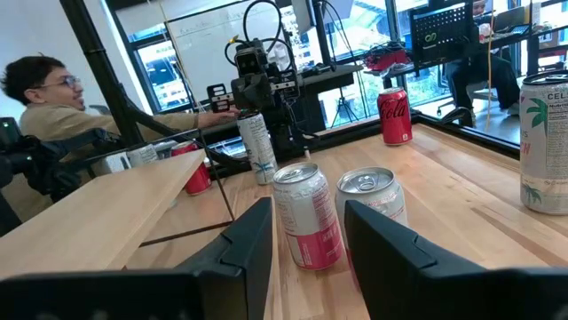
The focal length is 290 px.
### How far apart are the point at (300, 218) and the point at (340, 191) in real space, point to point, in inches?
2.8

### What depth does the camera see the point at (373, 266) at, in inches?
3.2

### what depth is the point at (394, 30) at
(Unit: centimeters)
344.6

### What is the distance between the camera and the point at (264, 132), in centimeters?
63.7

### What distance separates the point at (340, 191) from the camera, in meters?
0.269

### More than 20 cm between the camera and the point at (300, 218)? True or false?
true

